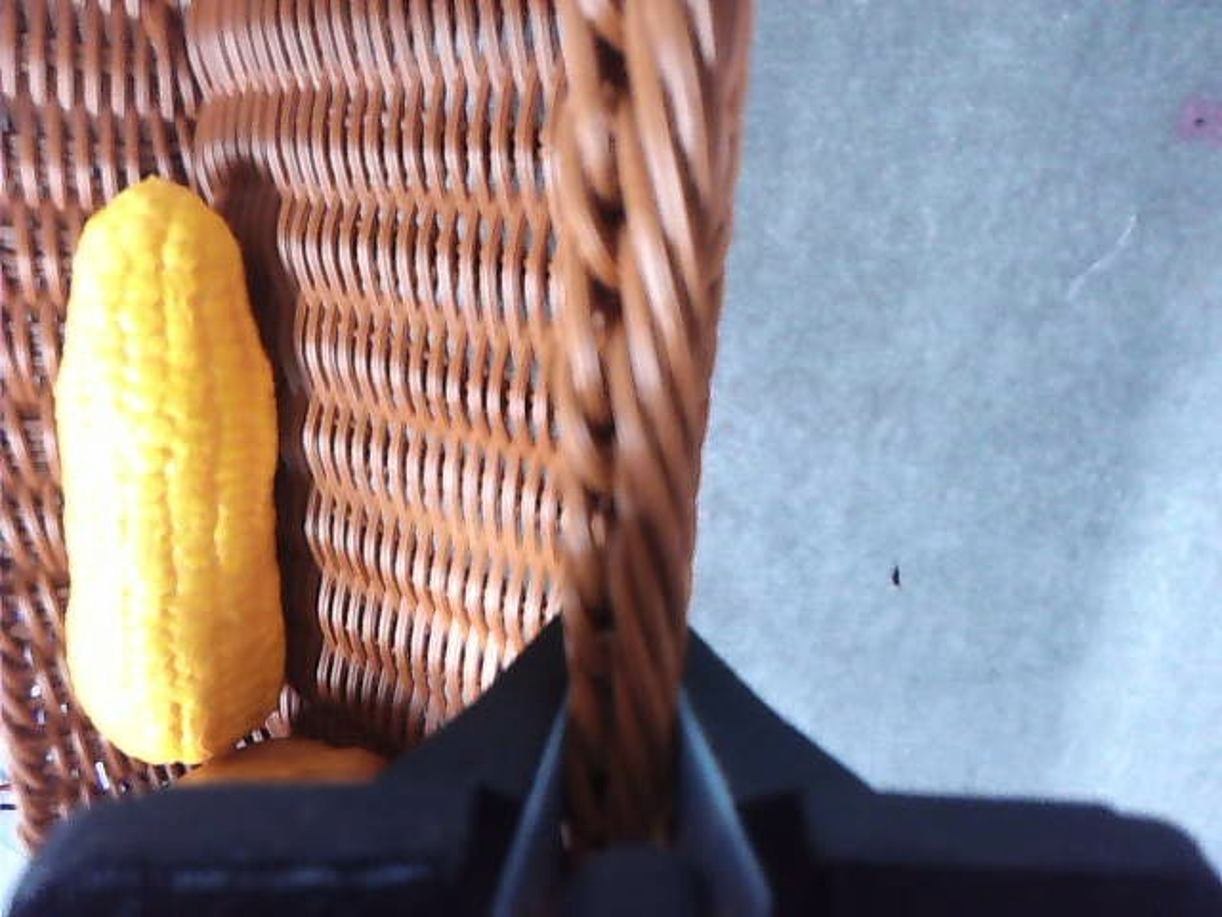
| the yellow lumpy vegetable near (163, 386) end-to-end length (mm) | 119 |
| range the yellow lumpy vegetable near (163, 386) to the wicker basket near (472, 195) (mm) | 72 |
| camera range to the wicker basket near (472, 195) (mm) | 153 |
